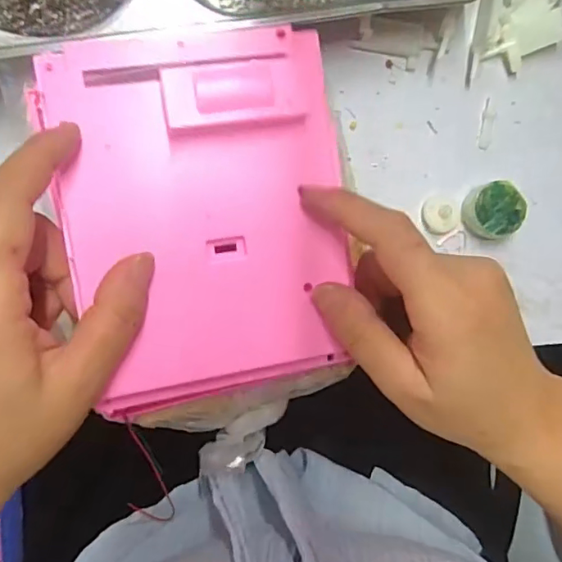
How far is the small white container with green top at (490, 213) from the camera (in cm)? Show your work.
Edge pixels: (460, 210), (527, 210)
Physical size ≈ 4.0 cm
Apparent size = 527 − 460 = 67 px
Focal length ≈ 540 px
Distance from the camera = focal length × physical size / apparent size = 540 × 4.0 / 67 = 32.2 cm
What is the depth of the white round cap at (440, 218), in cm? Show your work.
Edge pixels: (440, 195), (440, 235)
Physical size ≈ 2.4 cm
Apparent size = 235 − 195 = 40 px
Distance from the camera = focal length × physical size / apparent size = 540 × 2.4 / 40 = 32.4 cm
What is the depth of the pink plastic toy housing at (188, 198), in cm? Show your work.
Edge pixels: (156, 36), (237, 387)
Physical size ≈ 15.7 cm
Apparent size = √((237 − 156)² + (387 − 36)²) = 360 px
Distance from the camera = focal length × physical size / apparent size = 540 × 15.7 / 360 = 23.6 cm
